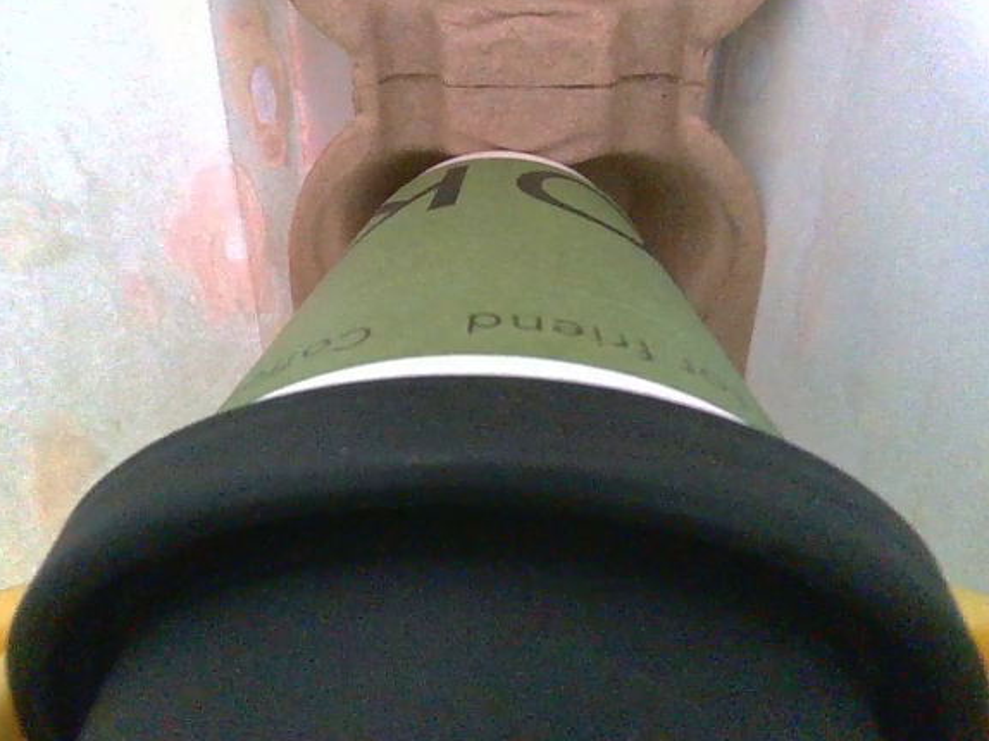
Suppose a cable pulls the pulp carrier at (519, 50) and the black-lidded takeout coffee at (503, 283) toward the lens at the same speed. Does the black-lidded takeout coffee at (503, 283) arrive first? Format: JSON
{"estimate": "yes"}
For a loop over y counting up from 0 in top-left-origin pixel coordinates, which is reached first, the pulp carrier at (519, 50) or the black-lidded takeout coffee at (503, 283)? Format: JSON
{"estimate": "the pulp carrier"}
